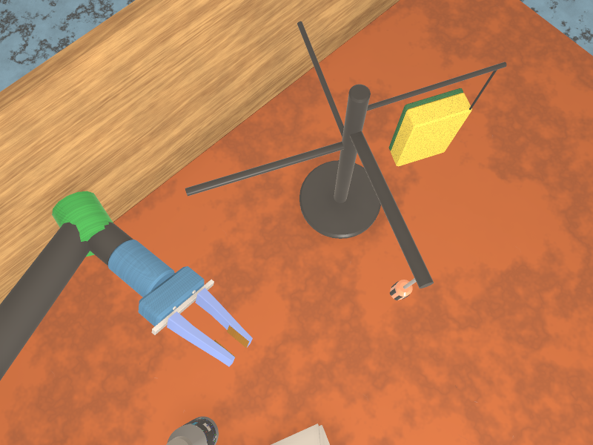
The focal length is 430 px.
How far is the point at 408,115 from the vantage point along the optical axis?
1.665 feet

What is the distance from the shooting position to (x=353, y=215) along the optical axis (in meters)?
0.65

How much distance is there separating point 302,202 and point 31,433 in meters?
0.49

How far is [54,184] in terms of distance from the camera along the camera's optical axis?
21.71 inches

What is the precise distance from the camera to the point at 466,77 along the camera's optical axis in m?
0.43

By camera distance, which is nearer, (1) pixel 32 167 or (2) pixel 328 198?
(1) pixel 32 167

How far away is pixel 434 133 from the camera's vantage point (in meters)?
0.53

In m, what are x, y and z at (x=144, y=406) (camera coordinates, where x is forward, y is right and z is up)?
(0.592, -0.209, -0.252)

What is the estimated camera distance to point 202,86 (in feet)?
2.00

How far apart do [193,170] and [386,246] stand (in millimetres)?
326

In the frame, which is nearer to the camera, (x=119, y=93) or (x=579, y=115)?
(x=119, y=93)

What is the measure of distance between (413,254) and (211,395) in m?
0.37

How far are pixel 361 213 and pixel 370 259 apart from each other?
69mm

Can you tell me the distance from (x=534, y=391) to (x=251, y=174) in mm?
475

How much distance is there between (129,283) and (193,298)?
0.273 ft

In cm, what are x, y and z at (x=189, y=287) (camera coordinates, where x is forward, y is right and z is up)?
(55.5, -13.7, -8.3)

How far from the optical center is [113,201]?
670mm

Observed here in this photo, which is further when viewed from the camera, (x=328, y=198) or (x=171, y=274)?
(x=328, y=198)

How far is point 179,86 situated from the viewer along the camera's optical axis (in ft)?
1.89

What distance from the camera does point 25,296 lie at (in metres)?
0.49

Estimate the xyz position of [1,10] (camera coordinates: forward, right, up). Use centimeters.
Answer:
(159.9, -109.2, 78.5)
